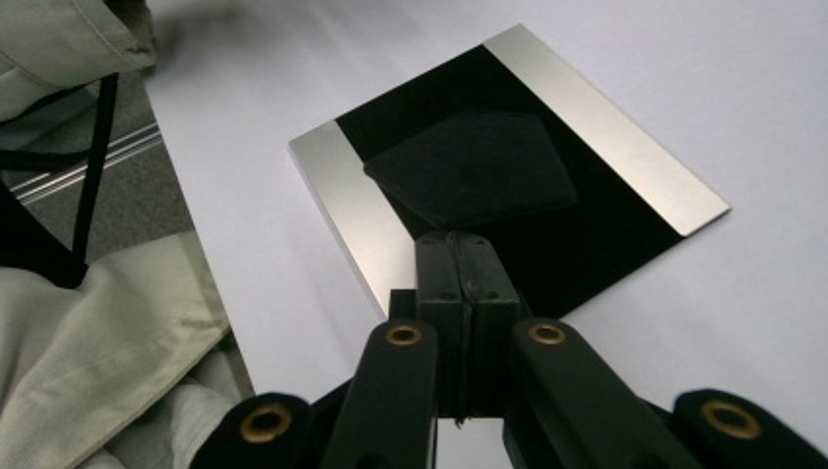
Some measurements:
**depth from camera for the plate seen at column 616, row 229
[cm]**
19.8 cm

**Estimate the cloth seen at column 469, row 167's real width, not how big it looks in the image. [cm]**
9.2 cm

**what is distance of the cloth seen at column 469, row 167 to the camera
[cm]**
22.0 cm

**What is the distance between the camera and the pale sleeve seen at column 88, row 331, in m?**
0.220 m

